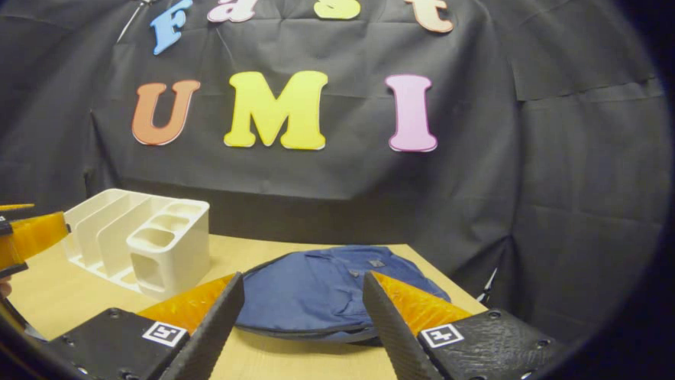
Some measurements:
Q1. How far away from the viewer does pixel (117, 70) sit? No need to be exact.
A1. ~65 cm

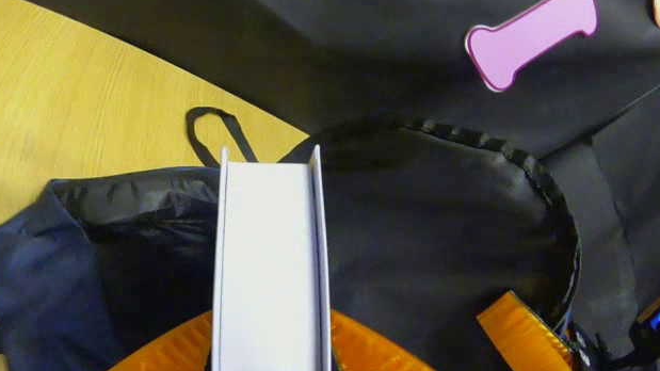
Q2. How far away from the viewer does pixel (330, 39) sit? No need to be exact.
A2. ~44 cm

